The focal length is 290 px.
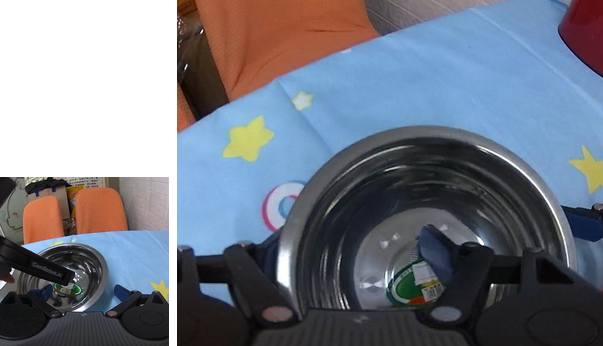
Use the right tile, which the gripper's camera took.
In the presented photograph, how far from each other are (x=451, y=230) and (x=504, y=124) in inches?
4.19

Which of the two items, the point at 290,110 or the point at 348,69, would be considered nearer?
the point at 290,110

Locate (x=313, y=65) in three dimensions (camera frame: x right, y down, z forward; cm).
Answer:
(-6.5, -9.2, 22.6)

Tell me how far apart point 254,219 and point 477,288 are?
0.13 metres

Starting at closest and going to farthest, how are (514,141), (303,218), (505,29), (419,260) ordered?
(303,218) → (419,260) → (514,141) → (505,29)

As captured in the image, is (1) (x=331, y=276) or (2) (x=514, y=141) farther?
(2) (x=514, y=141)

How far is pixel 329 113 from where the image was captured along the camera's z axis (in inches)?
7.93

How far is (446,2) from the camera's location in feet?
1.90

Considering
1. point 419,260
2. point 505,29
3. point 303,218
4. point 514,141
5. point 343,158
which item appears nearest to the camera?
point 303,218

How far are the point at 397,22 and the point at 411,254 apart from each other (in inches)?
30.17

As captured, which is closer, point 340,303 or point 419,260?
point 340,303

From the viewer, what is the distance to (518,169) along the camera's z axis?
14.3 centimetres

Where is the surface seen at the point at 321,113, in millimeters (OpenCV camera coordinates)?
(-49, -43, 201)

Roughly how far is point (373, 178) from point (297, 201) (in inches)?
1.70

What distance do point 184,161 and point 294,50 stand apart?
50.5 centimetres

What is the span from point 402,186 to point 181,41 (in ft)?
2.59

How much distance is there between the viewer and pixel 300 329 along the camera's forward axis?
54 mm

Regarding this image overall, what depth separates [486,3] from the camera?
50.3 cm

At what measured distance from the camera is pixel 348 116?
0.662ft

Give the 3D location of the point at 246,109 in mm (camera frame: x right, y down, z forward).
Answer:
(-109, -48, 195)

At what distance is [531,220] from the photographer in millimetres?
141

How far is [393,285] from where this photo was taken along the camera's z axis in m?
0.15

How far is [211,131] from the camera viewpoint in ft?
0.60
